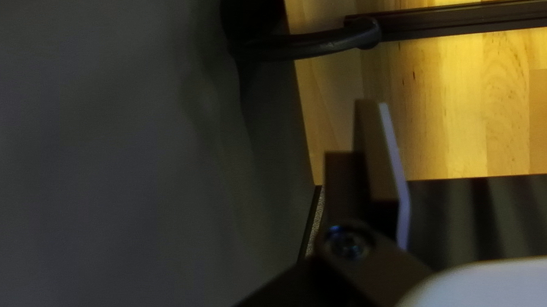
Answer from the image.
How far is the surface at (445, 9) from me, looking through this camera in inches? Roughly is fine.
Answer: Approximately 19 in.
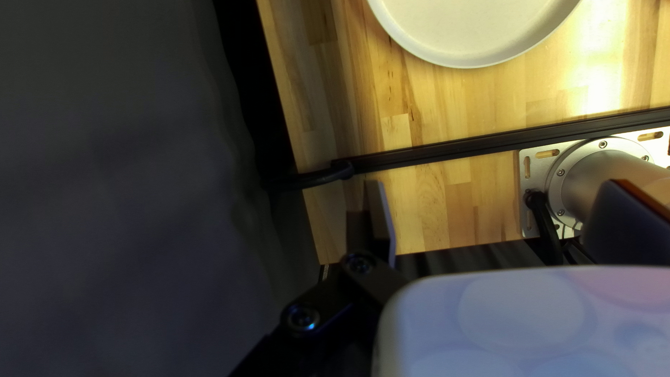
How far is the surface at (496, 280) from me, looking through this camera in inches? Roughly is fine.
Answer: Approximately 3 in.
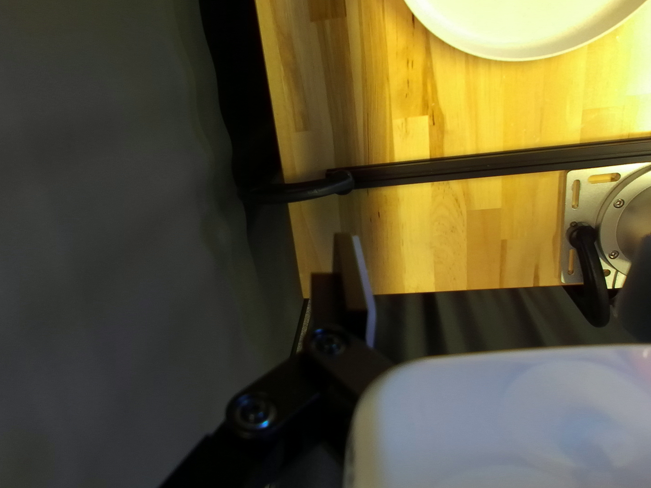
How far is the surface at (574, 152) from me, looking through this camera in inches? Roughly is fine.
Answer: Approximately 19 in.
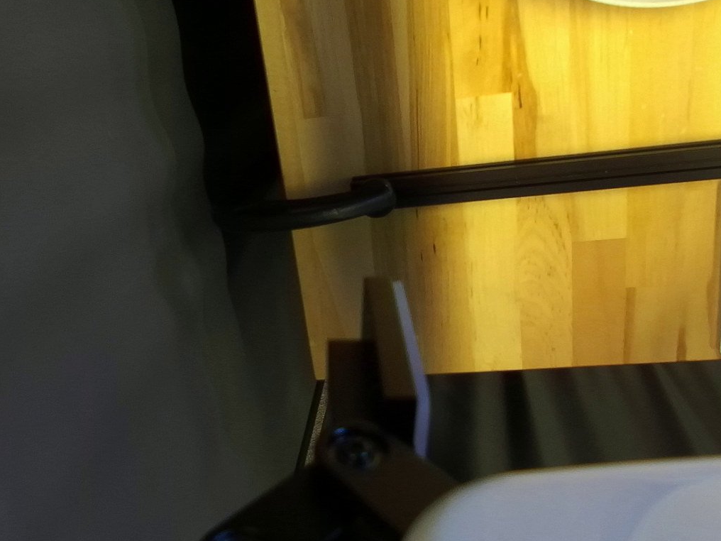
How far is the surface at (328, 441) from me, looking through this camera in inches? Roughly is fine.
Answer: Approximately 4 in.
